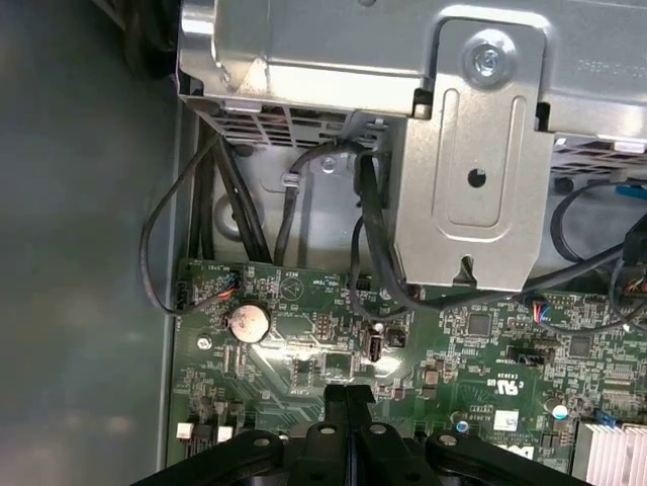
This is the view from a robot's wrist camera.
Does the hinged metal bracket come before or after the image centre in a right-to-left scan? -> before
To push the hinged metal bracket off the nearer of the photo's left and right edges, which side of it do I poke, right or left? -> left
